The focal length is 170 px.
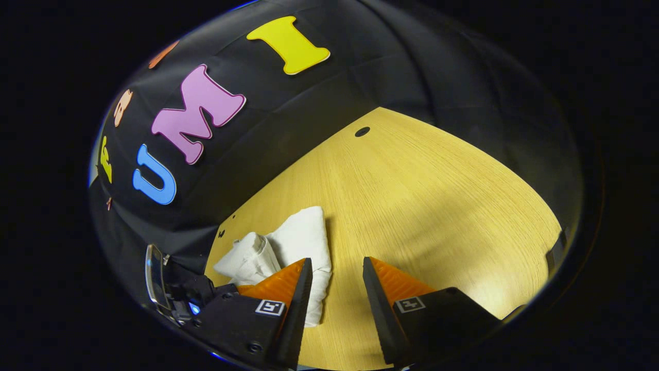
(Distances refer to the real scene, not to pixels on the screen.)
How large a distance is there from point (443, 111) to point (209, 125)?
87.4 centimetres

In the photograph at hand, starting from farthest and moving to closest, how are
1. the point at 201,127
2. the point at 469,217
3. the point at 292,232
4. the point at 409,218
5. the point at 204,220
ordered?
the point at 204,220
the point at 201,127
the point at 292,232
the point at 409,218
the point at 469,217

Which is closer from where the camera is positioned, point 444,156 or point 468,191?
point 468,191

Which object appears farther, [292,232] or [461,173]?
[292,232]

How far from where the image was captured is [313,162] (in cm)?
56.0

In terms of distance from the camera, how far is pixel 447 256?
15.1cm

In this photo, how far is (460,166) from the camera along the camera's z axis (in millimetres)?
218

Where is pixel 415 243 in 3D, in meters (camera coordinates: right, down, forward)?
(0.116, 0.083, 0.193)

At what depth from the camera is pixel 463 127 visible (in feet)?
1.46

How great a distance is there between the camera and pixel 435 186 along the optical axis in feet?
0.75

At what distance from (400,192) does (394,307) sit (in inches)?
9.12

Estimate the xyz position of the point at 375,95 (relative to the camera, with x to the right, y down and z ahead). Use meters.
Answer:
(0.171, -0.412, 0.523)

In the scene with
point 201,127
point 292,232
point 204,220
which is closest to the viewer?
point 292,232

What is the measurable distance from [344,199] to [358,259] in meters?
0.15

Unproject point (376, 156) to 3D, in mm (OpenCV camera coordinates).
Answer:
(109, -90, 376)

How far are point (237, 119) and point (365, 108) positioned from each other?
0.48 meters

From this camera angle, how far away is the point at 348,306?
18.2 cm

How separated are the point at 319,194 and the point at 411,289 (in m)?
0.35

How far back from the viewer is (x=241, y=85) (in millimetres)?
376

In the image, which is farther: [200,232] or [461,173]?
[200,232]

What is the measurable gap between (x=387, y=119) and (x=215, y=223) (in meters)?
1.05

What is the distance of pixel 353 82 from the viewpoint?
473 mm

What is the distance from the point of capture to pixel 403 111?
55.3 cm
